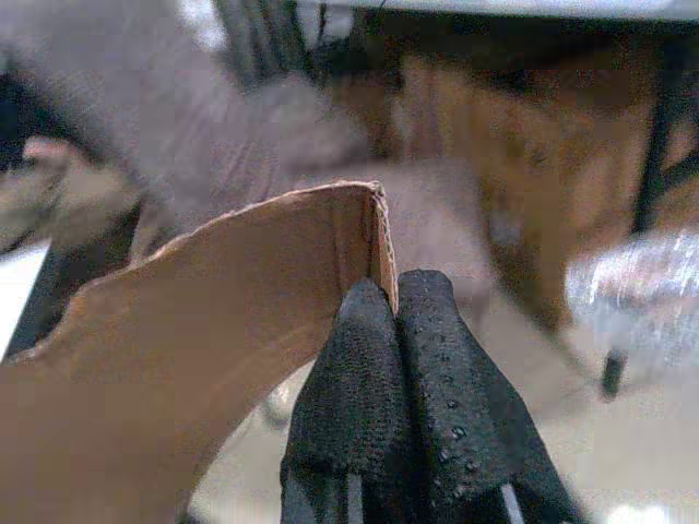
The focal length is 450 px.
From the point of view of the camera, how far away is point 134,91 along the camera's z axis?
0.662 meters

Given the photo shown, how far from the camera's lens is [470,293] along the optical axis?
63.8 cm

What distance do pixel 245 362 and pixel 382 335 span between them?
10.7 centimetres

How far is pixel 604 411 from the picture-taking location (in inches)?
34.30

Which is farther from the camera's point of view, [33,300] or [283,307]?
[33,300]

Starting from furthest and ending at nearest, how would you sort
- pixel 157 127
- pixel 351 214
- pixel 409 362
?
pixel 157 127, pixel 351 214, pixel 409 362

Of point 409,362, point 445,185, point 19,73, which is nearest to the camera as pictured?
point 409,362

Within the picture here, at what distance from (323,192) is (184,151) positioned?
25.93 inches

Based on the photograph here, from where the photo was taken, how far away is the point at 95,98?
0.594 m

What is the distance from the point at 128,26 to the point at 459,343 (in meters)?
0.819

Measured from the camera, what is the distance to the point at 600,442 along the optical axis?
0.830 metres

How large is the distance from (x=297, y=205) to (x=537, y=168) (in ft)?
2.740

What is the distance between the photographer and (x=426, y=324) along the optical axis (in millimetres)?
73

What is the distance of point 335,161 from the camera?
1.066 m

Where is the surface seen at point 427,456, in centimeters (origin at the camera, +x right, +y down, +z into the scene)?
(1.0, 2.5, 5.6)

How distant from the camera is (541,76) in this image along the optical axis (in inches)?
32.32

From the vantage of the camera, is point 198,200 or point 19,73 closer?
point 19,73

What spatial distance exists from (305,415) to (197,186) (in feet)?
2.326

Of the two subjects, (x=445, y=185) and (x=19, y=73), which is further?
(x=445, y=185)

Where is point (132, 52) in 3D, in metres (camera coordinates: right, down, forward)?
(-0.337, -0.320, 0.684)

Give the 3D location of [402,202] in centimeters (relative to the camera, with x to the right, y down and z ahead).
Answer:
(9.3, -10.9, 83.1)

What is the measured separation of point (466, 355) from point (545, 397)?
3.173 ft

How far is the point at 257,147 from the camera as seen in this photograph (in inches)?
35.12
